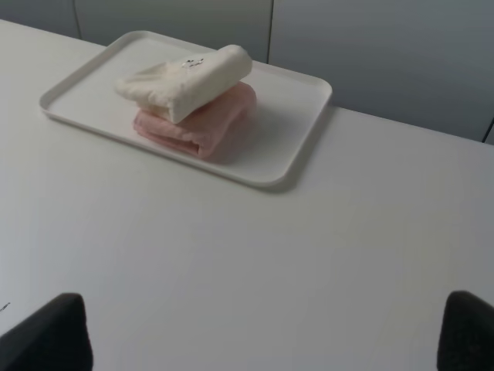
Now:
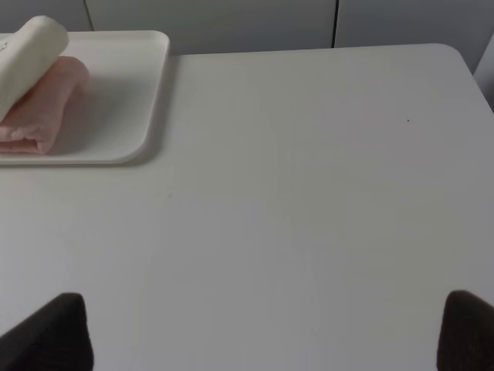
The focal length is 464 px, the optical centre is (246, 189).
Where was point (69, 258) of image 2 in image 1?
[195, 253]
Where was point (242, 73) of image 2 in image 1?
[390, 140]
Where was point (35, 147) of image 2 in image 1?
[196, 150]
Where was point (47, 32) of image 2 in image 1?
[237, 60]
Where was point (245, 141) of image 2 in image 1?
[374, 203]
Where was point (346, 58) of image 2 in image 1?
out of view
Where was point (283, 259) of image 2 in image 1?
[379, 326]
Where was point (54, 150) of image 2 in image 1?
[210, 158]
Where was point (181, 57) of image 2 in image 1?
[338, 109]
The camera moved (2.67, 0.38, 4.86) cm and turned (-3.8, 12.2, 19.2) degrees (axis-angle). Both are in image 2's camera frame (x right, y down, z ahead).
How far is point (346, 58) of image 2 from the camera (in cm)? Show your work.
Match in image 1: out of view, so can't triangulate
Depth ≈ 64.3 cm
